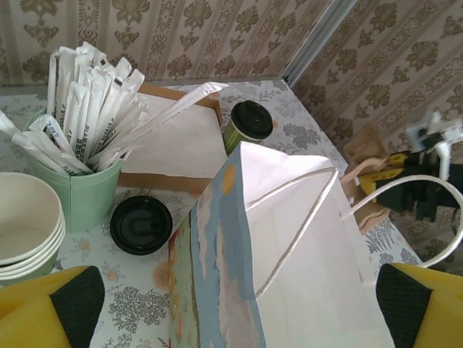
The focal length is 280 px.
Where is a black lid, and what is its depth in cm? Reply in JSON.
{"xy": [140, 228], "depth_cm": 43.7}
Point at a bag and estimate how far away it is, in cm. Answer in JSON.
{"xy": [293, 296], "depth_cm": 34.3}
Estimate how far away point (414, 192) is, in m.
0.36
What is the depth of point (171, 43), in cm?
61.8
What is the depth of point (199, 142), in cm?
55.0
